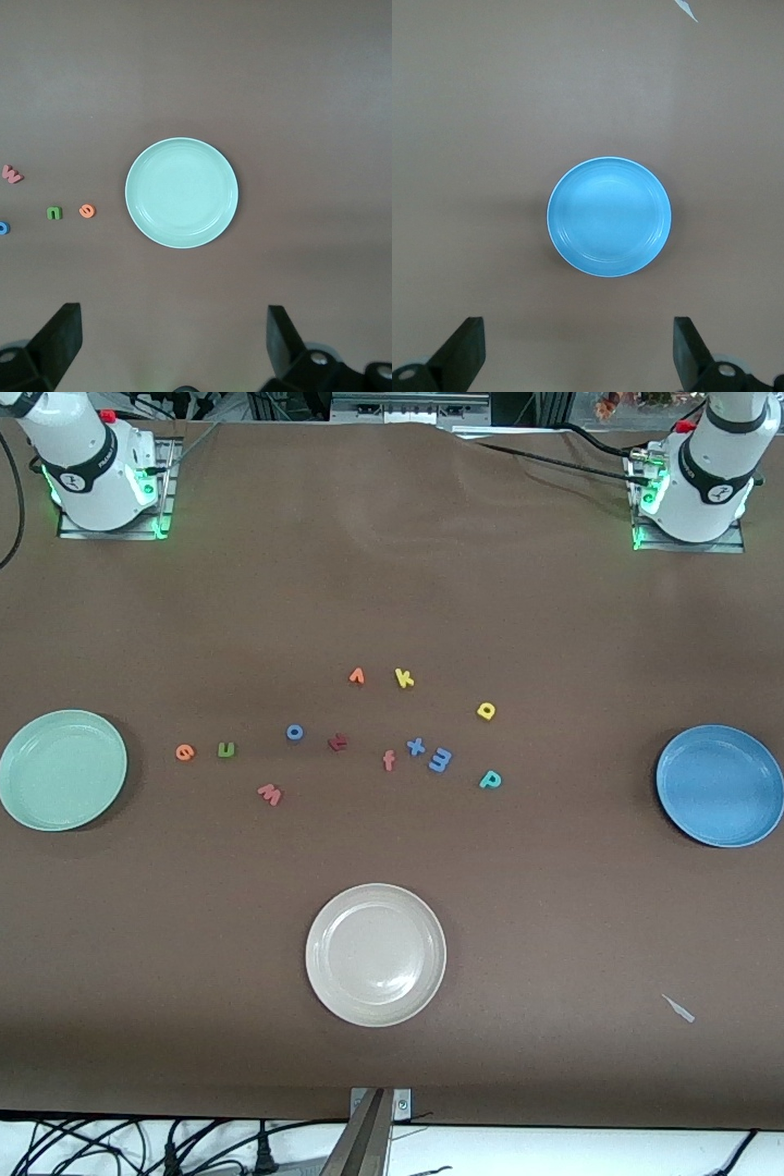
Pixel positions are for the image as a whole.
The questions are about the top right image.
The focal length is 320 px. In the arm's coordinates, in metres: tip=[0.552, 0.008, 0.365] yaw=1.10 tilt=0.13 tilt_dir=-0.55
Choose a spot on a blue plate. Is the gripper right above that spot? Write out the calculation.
Blue plate: pixel (610, 215)
Spot straight below the gripper: (595, 191)
Gap right in the image ≈ 0.023 m
Gap up in the image ≈ -0.040 m
Image right, in the arm's axes = (cos(yaw), sin(yaw)) = (cos(1.10), sin(1.10)) = (0.454, 0.891)
Image up, in the arm's axes = (-sin(yaw), cos(yaw)) = (-0.891, 0.454)
Move = gap right × image right + gap up × image up = 0.023 × (0.454, 0.891) + (-0.040) × (-0.891, 0.454) = (0.046, 0.002) m
Target = tip + move = (0.552, 0.008) + (0.046, 0.002) = (0.598, 0.010) m
Distance to move = √(0.046² + 0.002²) = 0.046 m
Lined up (within 0.02 m)? 0.046 ≥ 0.02, so no
